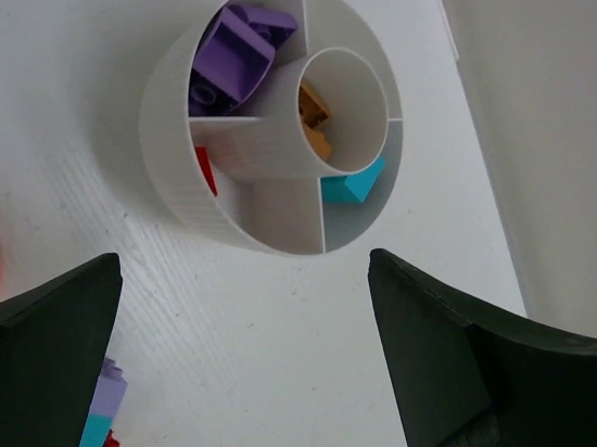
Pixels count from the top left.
Q1. Which way should the end effector shift to line up with the brown lego at <314, 109>, left or right?
A1. right

Q2. After going 0.3 m forward, am I still short of the brown lego at <314, 109>? Answer yes or no.
A2. No

Q3. Must the end effector translate rightward to align with the purple lego at <111, 386>? Answer yes or no.
A3. No

